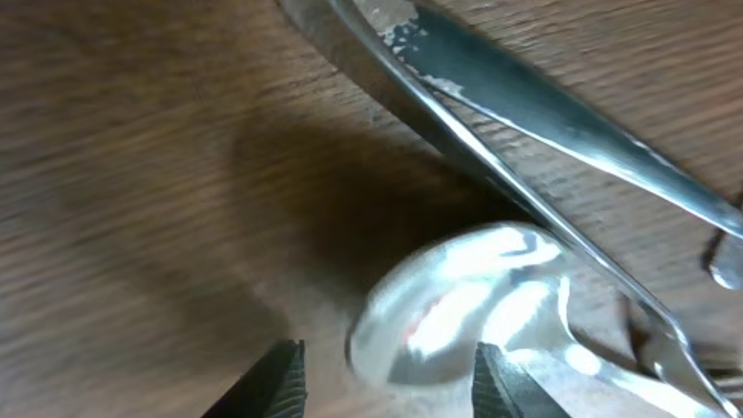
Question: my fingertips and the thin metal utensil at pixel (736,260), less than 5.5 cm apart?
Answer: nope

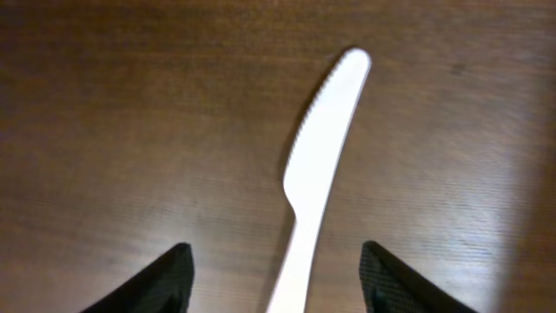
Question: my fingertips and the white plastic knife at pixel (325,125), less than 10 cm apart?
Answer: yep

